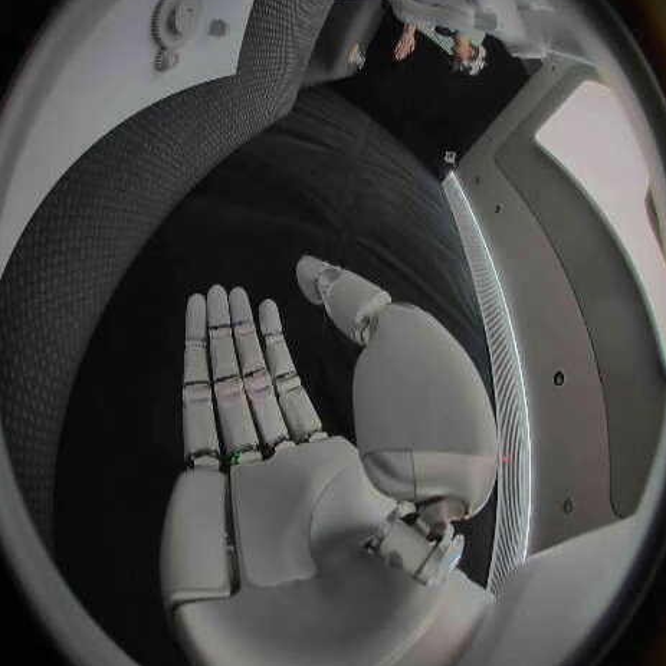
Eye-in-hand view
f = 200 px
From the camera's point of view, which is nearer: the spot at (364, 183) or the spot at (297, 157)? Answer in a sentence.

Looking at the spot at (364, 183) and the spot at (297, 157), what sits nearer the lens is the spot at (297, 157).

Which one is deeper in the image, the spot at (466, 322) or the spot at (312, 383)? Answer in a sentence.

As for the spot at (312, 383) and the spot at (466, 322), the farther away is the spot at (466, 322).

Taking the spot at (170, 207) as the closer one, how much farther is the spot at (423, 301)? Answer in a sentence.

Along the optical axis, the spot at (423, 301) lies beyond the spot at (170, 207) by 35.0 inches.

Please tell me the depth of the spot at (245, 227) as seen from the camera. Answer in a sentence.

The estimated depth of the spot at (245, 227) from the camera is 27.0 inches.

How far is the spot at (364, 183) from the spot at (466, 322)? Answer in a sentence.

Taking depth into account, the spot at (364, 183) and the spot at (466, 322) are 45.4 inches apart.

